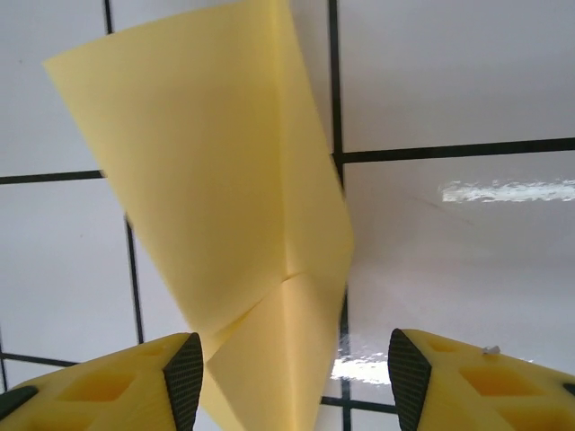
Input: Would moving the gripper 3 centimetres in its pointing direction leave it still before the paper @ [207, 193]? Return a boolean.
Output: true
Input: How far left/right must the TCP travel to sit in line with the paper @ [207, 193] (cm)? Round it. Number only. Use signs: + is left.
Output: 3
